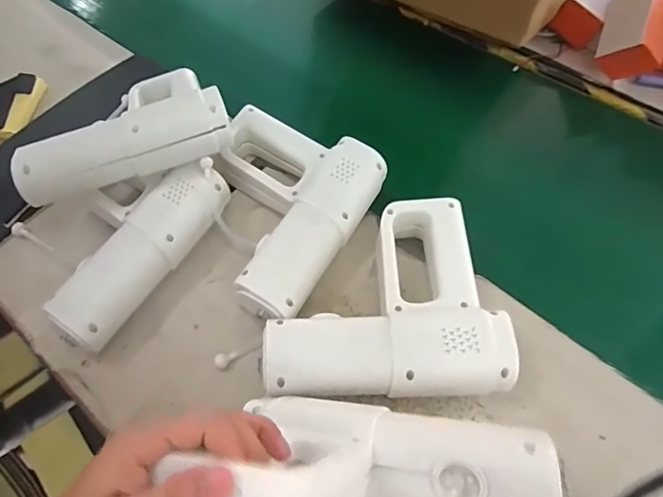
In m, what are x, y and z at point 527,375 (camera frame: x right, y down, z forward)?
(0.183, 0.119, 0.474)

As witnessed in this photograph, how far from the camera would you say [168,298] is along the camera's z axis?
463mm

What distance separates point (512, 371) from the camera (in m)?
0.403

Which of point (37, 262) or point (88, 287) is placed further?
point (37, 262)

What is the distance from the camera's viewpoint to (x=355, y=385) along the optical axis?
397mm

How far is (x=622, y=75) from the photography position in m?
0.712

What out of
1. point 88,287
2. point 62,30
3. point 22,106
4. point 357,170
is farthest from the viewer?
point 62,30

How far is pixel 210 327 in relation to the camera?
0.452 metres

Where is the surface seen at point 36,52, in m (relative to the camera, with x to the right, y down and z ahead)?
(-0.458, -0.303, 0.643)

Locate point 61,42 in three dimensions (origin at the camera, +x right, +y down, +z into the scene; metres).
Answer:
(-0.420, -0.320, 0.648)

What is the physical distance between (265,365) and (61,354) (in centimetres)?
20.6

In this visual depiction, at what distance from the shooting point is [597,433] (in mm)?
440

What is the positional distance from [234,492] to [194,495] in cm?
1.9

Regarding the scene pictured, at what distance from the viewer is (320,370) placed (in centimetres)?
39.5

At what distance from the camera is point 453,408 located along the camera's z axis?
1.450 feet

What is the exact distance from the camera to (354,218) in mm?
482

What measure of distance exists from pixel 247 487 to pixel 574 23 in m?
0.811

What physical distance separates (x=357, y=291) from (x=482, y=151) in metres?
0.551

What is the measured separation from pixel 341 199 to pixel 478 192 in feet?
1.760

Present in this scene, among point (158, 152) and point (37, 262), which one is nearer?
point (158, 152)

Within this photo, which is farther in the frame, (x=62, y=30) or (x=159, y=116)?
(x=62, y=30)

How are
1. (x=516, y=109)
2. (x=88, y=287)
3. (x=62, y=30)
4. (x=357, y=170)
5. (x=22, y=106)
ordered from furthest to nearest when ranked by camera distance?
(x=516, y=109) > (x=62, y=30) > (x=22, y=106) > (x=357, y=170) > (x=88, y=287)

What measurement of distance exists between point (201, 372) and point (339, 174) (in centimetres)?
23.6
